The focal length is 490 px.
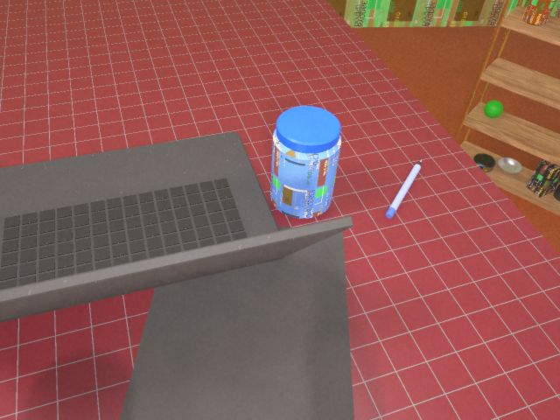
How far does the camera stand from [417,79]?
2415 mm

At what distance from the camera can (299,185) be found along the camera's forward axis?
1.824 ft

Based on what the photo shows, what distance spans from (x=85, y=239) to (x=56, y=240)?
0.105 feet

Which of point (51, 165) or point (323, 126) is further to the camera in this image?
point (51, 165)

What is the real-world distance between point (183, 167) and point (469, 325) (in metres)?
0.39

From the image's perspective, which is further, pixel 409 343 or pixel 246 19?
pixel 246 19

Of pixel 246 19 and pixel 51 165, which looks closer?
pixel 51 165

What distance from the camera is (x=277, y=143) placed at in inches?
21.35

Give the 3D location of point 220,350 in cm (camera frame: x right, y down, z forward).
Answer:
(-5.9, 13.8, 47.6)

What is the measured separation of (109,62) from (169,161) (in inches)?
11.96

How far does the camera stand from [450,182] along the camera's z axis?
66.3 centimetres

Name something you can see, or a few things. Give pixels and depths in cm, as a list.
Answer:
- laptop [136,223]: 56.8 cm
- pen [403,191]: 63.3 cm
- jar [304,161]: 53.0 cm

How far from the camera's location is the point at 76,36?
0.89 m

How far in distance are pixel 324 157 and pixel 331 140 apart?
2.0 centimetres

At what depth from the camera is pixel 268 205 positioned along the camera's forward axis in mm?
601

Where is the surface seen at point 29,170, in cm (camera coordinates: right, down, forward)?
(-32.1, -5.1, 62.4)

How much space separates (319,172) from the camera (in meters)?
0.55

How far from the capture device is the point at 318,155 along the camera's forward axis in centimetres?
53.0
